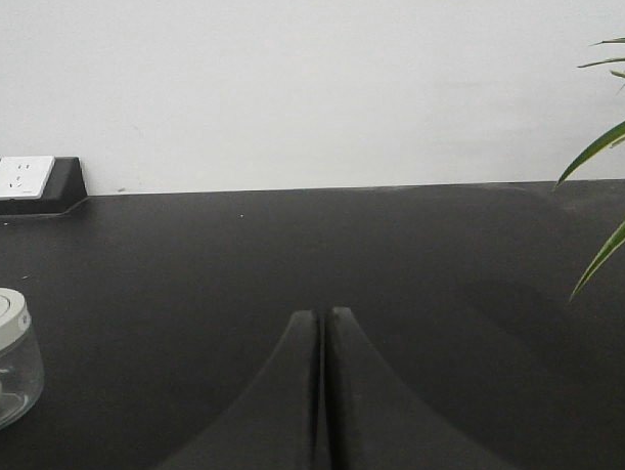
(1) How far do you reckon point x=542, y=381 is from point x=411, y=285? Measure in mm.
Solution: 175 mm.
(2) I need to know which is nearer the camera, point x=399, y=431 or point x=542, y=381.
Solution: Point x=399, y=431.
(3) Depth to point x=411, y=285, please. Measure in mm.
Solution: 546 mm.
(4) Tell me how far into the scene point x=320, y=217 sits, measured from the camera. Measure in mm.
Solution: 741 mm.
(5) Give me the depth of point x=167, y=226. Measure in mm.
Solution: 727 mm.
